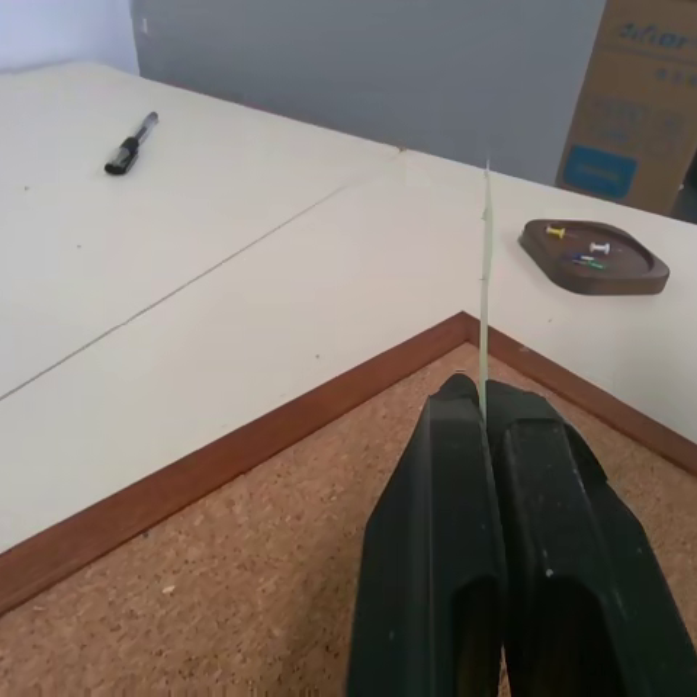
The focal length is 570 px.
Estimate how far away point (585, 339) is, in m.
0.326
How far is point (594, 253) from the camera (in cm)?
40.3
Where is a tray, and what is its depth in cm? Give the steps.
Position in the image: (648, 270)
Edge pixels: (528, 253), (664, 263)
Span in the image = sqrt((664 - 528)**2 + (263 - 253)**2) = 136 px
True span ~ 9.8 cm
Distance = focal length * true span / span in the image = 570 * 9.8 / 136 = 41.1 cm
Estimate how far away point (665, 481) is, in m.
0.224
